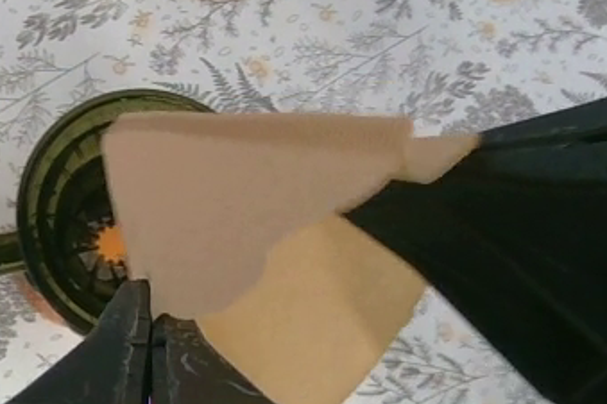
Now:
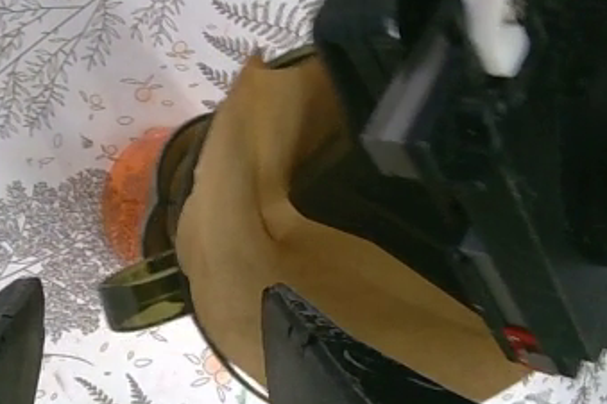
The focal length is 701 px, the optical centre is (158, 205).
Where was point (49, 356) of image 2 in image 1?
out of view
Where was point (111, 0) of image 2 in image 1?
[41, 97]
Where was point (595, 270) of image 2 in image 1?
moved
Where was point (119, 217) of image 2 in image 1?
hidden
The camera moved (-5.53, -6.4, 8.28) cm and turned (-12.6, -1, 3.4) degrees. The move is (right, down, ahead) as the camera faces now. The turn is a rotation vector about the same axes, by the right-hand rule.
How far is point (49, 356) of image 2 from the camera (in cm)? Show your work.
Match in image 1: out of view, so can't triangulate
Depth by eye ≈ 37.6 cm
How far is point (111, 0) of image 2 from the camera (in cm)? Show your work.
Match in image 1: (41, 97)
Lens distortion: small
Without the rotation = (41, 97) rotated by (12.6, 1, -3.4) degrees = (36, -61)
Shift in x = 36 - 111 = -75 px
Pixels from centre = 36 - 158 = -122 px
Depth = (focal length * move right - pixels from centre * move ahead) / shift = (701 * (-5.53) - (-122) * 8.28) / (-75) = (-3876.53 - (-1010.16)) / (-75) = -2866.37 / (-75) = 38.2 cm
